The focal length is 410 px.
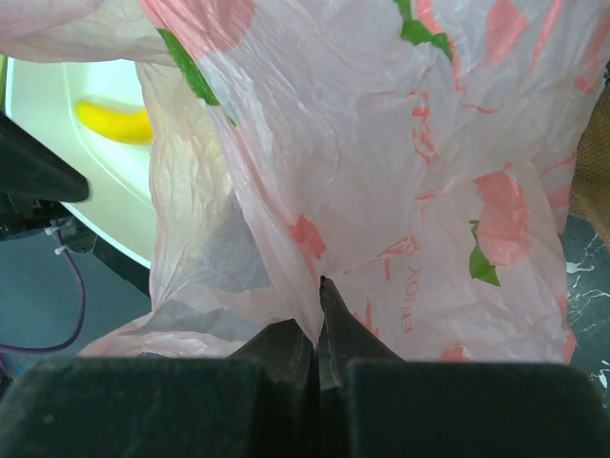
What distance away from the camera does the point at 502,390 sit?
3.2cm

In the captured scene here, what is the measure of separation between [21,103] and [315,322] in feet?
1.573

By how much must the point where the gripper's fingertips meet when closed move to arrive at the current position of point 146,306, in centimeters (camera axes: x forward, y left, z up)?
(39.8, 21.1, -8.1)

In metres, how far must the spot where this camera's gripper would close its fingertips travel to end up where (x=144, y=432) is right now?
0.119

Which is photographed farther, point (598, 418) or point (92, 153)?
point (92, 153)

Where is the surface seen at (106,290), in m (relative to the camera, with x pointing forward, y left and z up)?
(0.575, 0.272, -0.085)

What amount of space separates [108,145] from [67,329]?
32.0 centimetres

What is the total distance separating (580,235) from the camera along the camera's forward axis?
313 millimetres

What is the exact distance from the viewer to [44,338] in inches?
26.43

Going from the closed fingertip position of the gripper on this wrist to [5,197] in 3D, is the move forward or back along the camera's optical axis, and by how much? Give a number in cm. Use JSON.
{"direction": "forward", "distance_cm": 27.6}

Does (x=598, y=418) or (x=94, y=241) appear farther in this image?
(x=94, y=241)

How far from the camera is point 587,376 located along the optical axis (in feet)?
1.103

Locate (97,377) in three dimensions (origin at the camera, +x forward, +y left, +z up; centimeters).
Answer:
(3.4, 1.7, -1.2)

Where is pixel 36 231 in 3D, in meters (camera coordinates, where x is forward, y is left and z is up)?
(0.468, 0.298, -0.003)

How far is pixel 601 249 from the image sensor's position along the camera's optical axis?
1.017 feet

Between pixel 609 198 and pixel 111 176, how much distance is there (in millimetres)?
481

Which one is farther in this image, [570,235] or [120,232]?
[120,232]

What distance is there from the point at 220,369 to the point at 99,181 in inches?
19.91

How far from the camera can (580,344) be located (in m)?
0.332

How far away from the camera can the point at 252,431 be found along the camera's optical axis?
35 millimetres

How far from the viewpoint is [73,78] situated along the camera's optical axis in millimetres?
468

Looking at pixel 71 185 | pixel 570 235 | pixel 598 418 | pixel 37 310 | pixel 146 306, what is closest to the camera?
pixel 598 418

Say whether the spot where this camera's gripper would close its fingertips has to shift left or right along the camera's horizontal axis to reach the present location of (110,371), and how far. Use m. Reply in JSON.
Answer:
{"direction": "left", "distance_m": 0.020}

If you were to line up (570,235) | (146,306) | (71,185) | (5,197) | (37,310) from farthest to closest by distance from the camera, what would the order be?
(37,310), (146,306), (5,197), (570,235), (71,185)

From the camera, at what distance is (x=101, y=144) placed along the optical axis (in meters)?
0.492

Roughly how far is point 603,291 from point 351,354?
0.328 metres

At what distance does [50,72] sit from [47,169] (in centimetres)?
34.5
